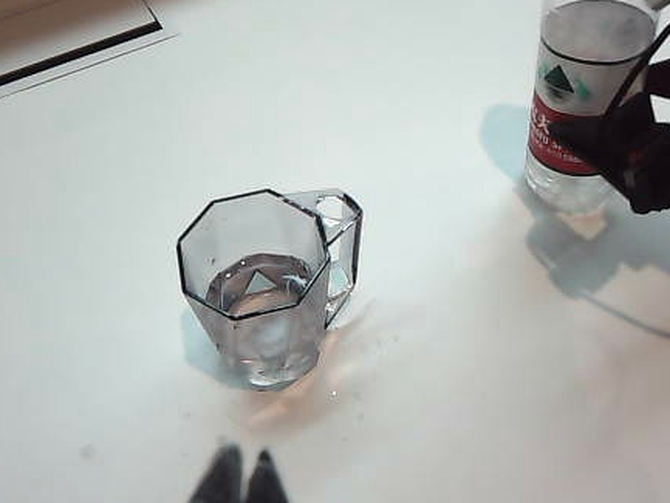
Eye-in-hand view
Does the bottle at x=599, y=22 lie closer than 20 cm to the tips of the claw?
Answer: nope
